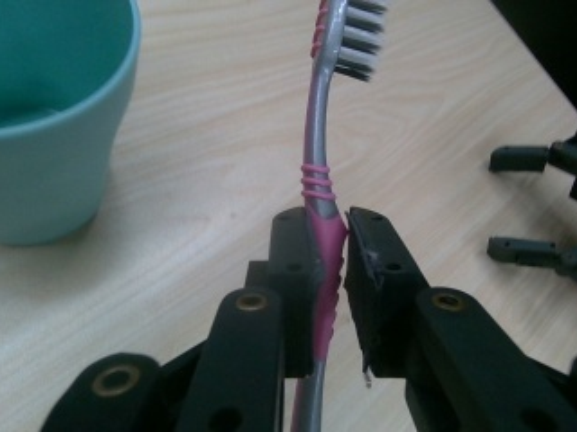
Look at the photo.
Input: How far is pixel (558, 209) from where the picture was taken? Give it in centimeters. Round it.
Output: The depth is 35 centimeters.
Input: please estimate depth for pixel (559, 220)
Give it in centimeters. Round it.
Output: That's 34 centimeters.
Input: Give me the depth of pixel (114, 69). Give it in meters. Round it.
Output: About 0.14 meters from the camera.
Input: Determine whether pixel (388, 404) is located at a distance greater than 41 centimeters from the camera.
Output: No.
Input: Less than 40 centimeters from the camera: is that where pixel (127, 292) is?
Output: Yes.
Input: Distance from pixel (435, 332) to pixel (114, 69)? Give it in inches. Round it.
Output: I get 5 inches.
